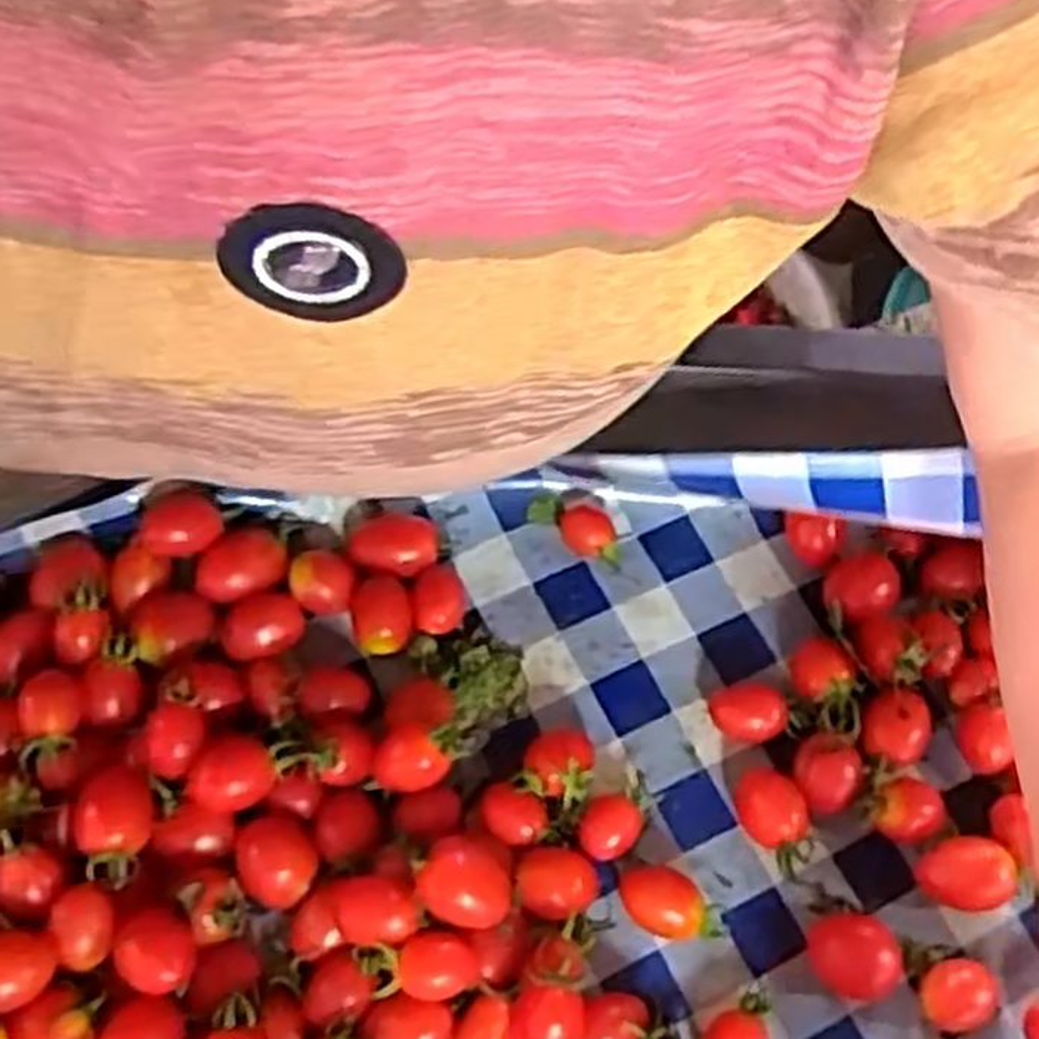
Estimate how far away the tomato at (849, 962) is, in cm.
41.0
